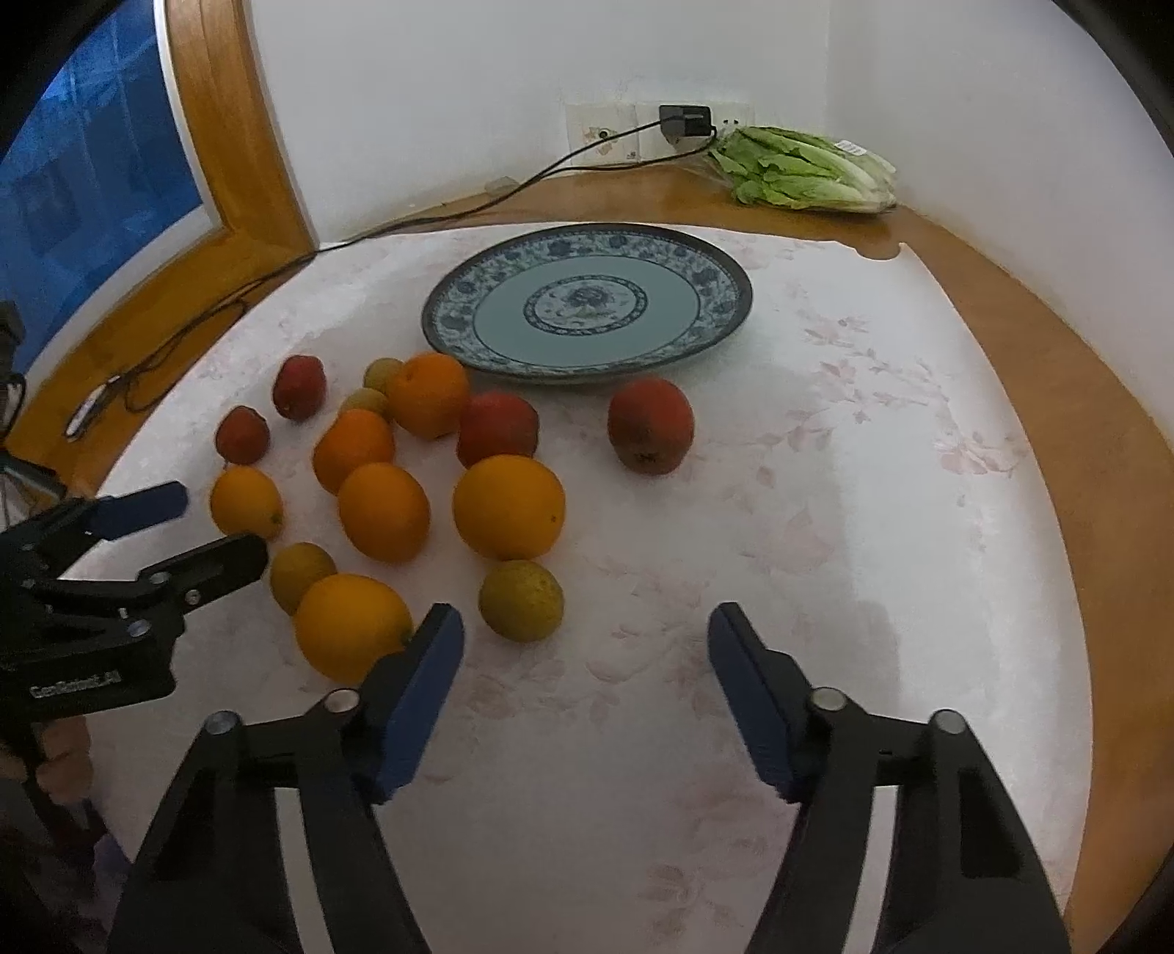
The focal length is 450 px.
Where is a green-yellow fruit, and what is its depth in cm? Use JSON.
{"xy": [519, 601], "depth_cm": 12.0}
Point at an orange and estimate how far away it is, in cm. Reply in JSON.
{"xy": [507, 501], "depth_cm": 12.8}
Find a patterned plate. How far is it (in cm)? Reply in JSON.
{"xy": [601, 299], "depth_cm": 23.4}
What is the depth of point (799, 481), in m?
0.154
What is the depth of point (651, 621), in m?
0.131
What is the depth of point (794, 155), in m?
0.334
